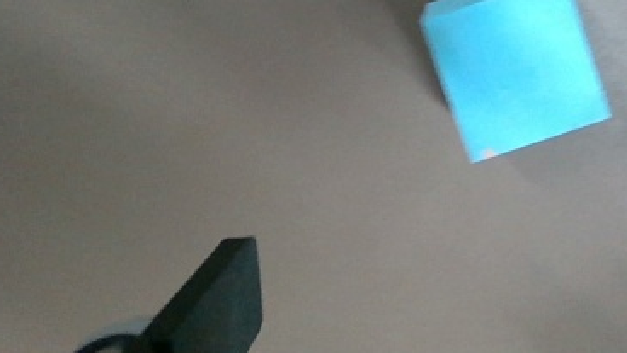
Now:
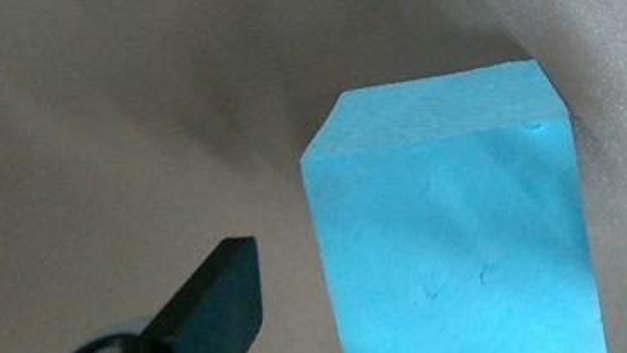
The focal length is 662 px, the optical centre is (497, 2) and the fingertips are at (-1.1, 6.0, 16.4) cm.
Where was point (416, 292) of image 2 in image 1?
[495, 89]
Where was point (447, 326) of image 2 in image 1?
[514, 106]
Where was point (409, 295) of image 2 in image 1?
[491, 92]
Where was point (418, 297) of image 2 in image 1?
[496, 92]
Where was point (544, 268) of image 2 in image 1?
[565, 66]
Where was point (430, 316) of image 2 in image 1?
[504, 102]
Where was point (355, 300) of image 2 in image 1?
[462, 98]
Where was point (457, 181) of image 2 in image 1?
[511, 24]
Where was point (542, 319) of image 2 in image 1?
[568, 95]
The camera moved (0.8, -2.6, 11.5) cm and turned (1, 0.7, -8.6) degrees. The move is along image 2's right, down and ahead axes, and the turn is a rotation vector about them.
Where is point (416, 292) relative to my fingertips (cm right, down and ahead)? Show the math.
Match in image 1: (495, 89)
Lens distortion: small
Without the rotation = (495, 89) rotated by (-1, -0.7, 8.6) degrees = (473, 99)
Shift in y = 99 - 292 = -193 px
Pixels from centre = 99 - 2 = 97 px
Depth = (focal length * move down - pixels from centre * move ahead) / shift = (662 * (-2.6) - 97 * 11.5) / (-193) = (-1721.2 - 1115.5) / (-193) = -2836.7 / (-193) = 14.7 cm
Right of the camera = (x - centre x) * depth / focal length = (416 - 497) * 14.7 / 662 = -1.8 cm
Down from the camera = (y - centre y) * depth / focal length = (292 - 2) * 14.7 / 662 = 6.4 cm
From the fingertips = (right, down, depth) - fingertips = (-1.8, 6.4, 14.7) - (-1.1, 6.0, 16.4) = (-0.7, 0.4, -1.7) cm
Between the fingers? yes
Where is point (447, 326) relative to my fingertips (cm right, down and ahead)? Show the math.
Match in image 1: (514, 106)
Lens distortion: small
Without the rotation = (514, 106) rotated by (-1, -0.7, 8.6) degrees = (489, 119)
Shift in y = 119 - 326 = -207 px
Pixels from centre = 119 - 2 = 117 px
Depth = (focal length * move down - pixels from centre * move ahead) / shift = (662 * (-2.6) - 117 * 11.5) / (-207) = (-1721.2 - 1345.5) / (-207) = -3066.7 / (-207) = 14.8 cm
Right of the camera = (x - centre x) * depth / focal length = (447 - 497) * 14.8 / 662 = -1.1 cm
Down from the camera = (y - centre y) * depth / focal length = (326 - 2) * 14.8 / 662 = 7.2 cm
From the fingertips = (right, down, depth) - fingertips = (-1.1, 7.2, 14.8) - (-1.1, 6.0, 16.4) = (0.0, 1.2, -1.6) cm
Between the fingers? maybe
